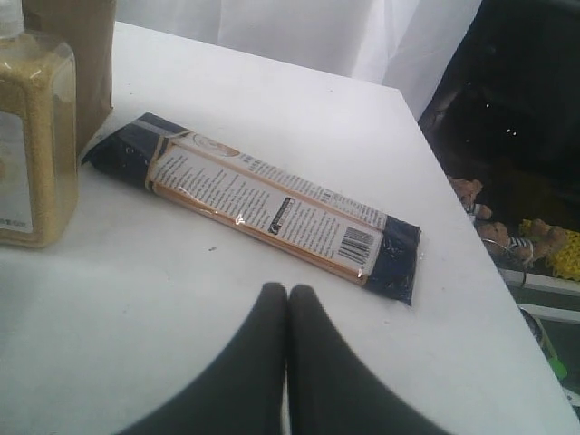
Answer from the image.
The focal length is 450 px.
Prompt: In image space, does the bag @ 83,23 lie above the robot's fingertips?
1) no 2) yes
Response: 2

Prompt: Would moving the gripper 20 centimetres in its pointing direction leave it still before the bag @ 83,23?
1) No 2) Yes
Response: 2

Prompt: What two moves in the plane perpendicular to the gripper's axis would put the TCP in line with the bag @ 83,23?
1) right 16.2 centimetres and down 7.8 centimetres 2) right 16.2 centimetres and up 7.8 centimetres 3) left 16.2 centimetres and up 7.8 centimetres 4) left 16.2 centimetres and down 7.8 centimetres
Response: 3

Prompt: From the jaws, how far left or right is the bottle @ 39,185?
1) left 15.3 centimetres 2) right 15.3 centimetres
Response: 1

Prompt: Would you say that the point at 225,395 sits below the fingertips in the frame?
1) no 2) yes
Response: 2

